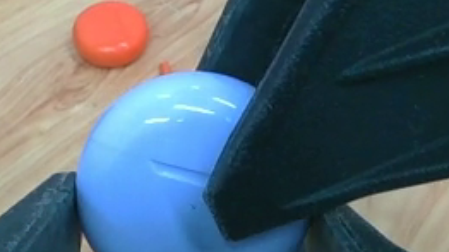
Query: width of the orange case at (x=110, y=33)?
(A) 1.0 inches
(B) 0.5 inches
(C) 1.9 inches
Result: (C)
Query: Now determine: the pale blue round case at (x=161, y=163) or the orange case at (x=110, y=33), which is farther from the camera?
(A) the orange case
(B) the pale blue round case
Result: (A)
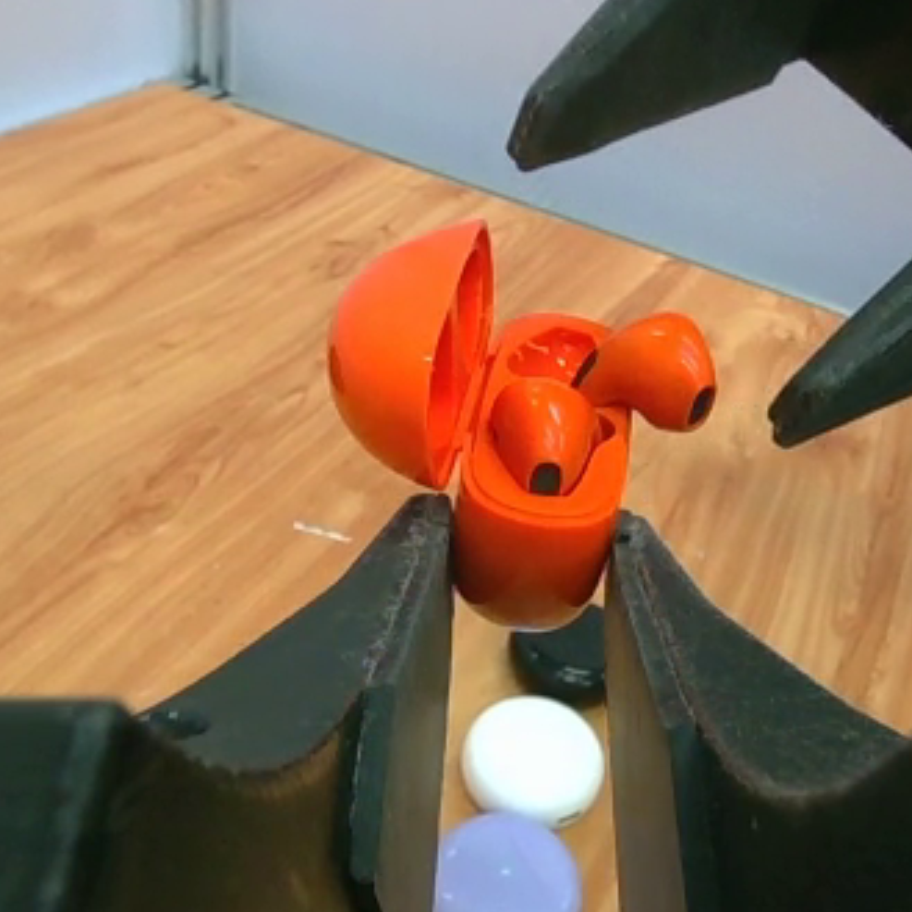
Query: width of the orange earbud?
(A) 2.1 inches
(B) 3.7 inches
(C) 0.6 inches
(D) 1.2 inches
Result: (C)
